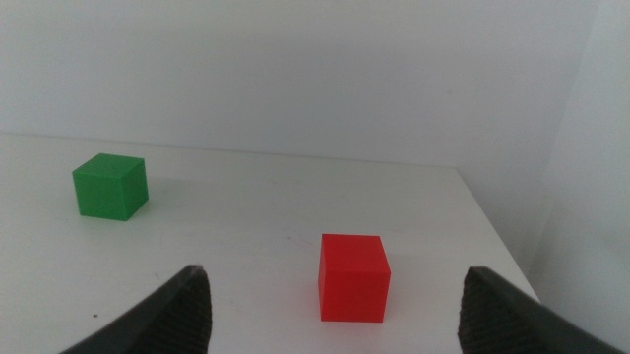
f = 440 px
**Which is the closer one to the gripper tips, the green cube at 109,185 or the red cube at 351,277?**
The red cube.

